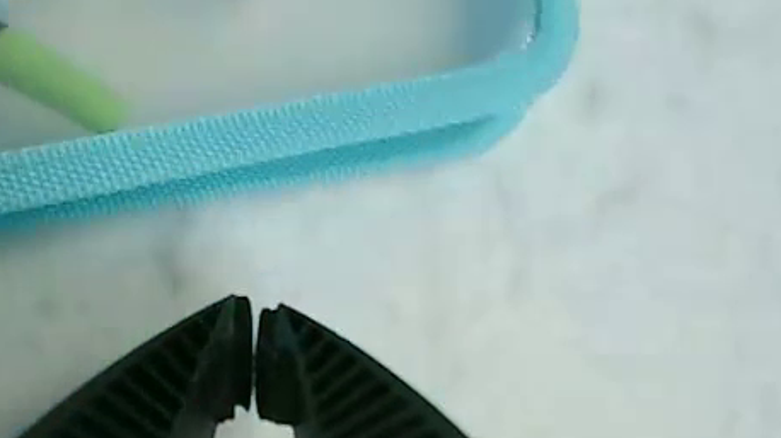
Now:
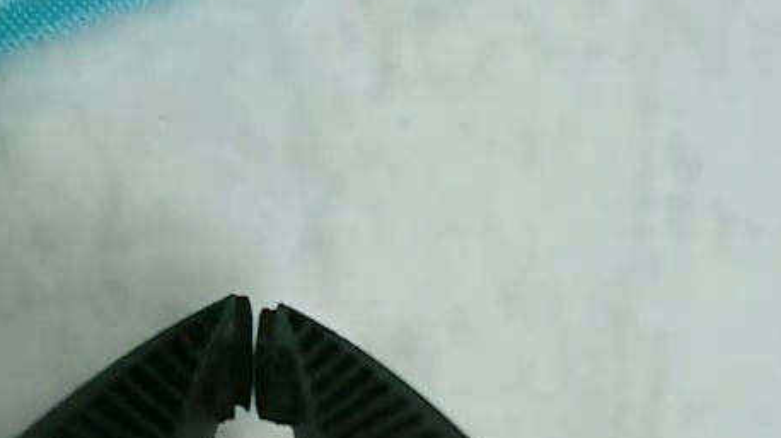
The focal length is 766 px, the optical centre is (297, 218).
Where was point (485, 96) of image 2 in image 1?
[596, 318]
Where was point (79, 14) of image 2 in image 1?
[261, 177]
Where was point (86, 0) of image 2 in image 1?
[270, 167]
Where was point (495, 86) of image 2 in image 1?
[606, 311]
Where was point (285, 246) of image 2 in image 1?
hidden
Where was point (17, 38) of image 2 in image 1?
[206, 186]
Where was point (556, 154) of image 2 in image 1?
[653, 383]
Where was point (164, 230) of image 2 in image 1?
hidden
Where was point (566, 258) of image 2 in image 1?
out of view
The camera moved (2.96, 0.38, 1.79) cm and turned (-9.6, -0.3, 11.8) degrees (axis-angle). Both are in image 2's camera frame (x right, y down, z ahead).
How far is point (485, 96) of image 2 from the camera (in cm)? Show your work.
In image 1: (596, 318)
Lens distortion: small
Corrected for the turn = (596, 318) rotated by (9.6, 0.3, -11.8) degrees = (601, 126)
Disparity in x = 601 − 485 = 116 px
Pixels from centre = 601 − 297 = 304 px
Depth = (focal length × move right − pixels from centre × move ahead) / disparity = (766 × 2.96 − 304 × 1.79) / 116 = (2267.36 − 544.16) / 116 = 1723.2 / 116 = 14.9 cm
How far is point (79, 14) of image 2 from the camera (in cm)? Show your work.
In image 1: (261, 177)
Lens distortion: small
Corrected for the turn = (261, 177) rotated by (9.6, 0.3, -11.8) degrees = (243, 55)
Disparity in x = 243 − 79 = 164 px
Pixels from centre = 243 − 297 = -54 px
Depth = (focal length × move right − pixels from centre × move ahead) / disparity = (766 × 2.96 − (-54) × 1.79) / 164 = (2267.36 − (-96.66)) / 164 = 2364.02 / 164 = 14.4 cm
